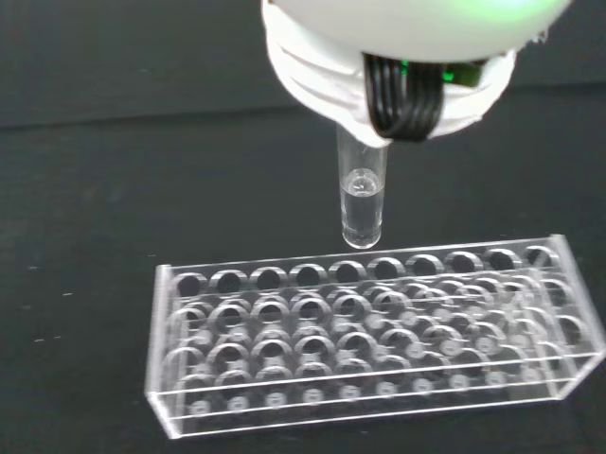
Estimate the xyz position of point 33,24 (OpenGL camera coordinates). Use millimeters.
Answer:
(-290, 218, -622)

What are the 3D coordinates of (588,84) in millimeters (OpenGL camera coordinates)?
(277, 141, -573)

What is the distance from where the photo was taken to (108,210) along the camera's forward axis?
1.548 ft

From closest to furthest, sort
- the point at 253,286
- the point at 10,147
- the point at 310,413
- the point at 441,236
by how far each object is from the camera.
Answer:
1. the point at 310,413
2. the point at 253,286
3. the point at 441,236
4. the point at 10,147

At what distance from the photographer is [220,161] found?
506 millimetres

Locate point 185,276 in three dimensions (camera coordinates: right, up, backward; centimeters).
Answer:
(-8.1, -3.3, -39.1)

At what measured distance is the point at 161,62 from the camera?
586mm

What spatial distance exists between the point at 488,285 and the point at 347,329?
0.364 feet

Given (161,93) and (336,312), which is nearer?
(336,312)

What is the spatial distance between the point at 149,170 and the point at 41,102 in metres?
0.142

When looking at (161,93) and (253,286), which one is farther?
(161,93)

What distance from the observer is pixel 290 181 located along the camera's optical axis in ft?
1.619

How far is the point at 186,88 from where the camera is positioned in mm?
564

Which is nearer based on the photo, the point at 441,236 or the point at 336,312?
the point at 336,312

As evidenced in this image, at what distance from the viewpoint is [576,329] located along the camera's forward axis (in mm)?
399

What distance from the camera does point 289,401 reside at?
378 mm

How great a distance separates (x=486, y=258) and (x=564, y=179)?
12.5cm

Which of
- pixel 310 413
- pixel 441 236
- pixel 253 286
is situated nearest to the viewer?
pixel 310 413

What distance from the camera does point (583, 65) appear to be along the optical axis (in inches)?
23.29

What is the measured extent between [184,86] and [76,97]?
0.101 meters

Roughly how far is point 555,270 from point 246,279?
219mm

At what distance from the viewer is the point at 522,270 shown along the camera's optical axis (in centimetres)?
42.7

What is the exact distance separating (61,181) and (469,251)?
1.103 feet
